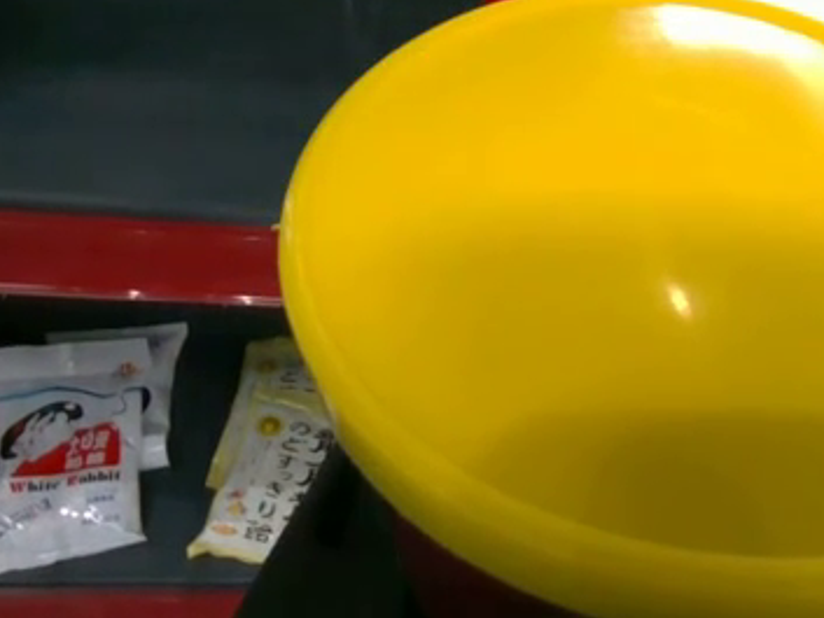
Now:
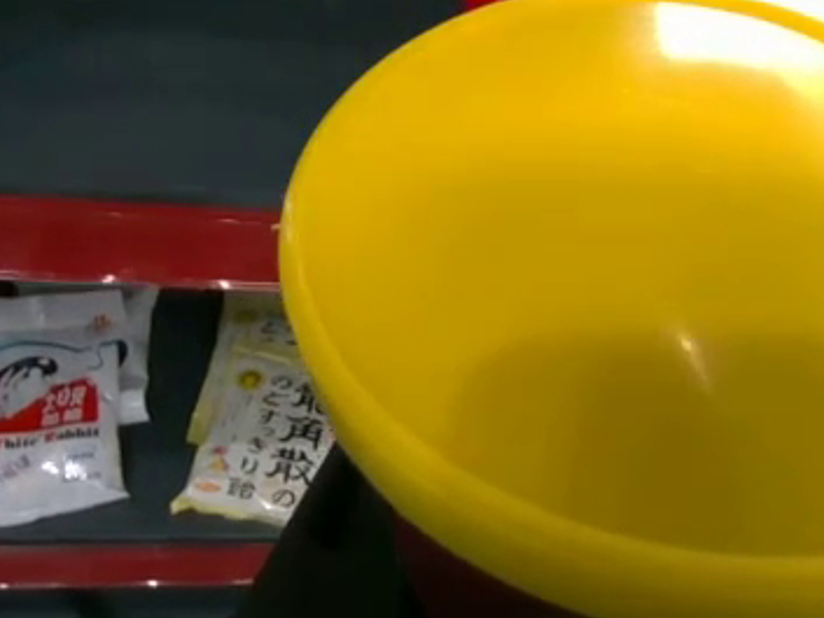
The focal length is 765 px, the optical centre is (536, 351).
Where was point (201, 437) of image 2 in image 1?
[220, 481]
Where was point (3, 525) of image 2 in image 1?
[22, 568]
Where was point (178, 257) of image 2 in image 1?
[199, 275]
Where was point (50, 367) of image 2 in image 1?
[75, 412]
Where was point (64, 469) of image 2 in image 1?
[83, 513]
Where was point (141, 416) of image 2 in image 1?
[161, 461]
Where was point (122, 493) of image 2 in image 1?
[140, 536]
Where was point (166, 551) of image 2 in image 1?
[181, 595]
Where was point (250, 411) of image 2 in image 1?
[269, 456]
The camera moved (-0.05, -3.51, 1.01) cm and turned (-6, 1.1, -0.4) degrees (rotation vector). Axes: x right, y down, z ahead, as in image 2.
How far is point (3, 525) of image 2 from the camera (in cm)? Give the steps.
Same point in image 1: (22, 568)
Lens distortion: small
Corrected for the turn = (22, 568) rotated by (6, -1.1, 0.4) degrees = (12, 482)
Parallax in y = 482 − 525 = -43 px
Pixels from centre = 482 − 351 = 131 px
Depth = (focal length × move down − pixels from centre × move ahead) ÷ parallax = (765 × (-3.51) − 131 × 1.01) ÷ (-43) = (-2685.15 − 132.31) ÷ (-43) = -2817.46 ÷ (-43) = 65.5 cm
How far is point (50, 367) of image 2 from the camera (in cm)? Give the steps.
Same point in image 1: (75, 412)
Lens distortion: small
Corrected for the turn = (75, 412) rotated by (6, -1.1, 0.4) degrees = (56, 329)
Parallax in y = 329 − 367 = -38 px
Pixels from centre = 329 − 351 = -22 px
Depth = (focal length × move down − pixels from centre × move ahead) ÷ parallax = (765 × (-3.51) − (-22) × 1.01) ÷ (-38) = (-2685.15 − (-22.22)) ÷ (-38) = -2662.93 ÷ (-38) = 70.1 cm
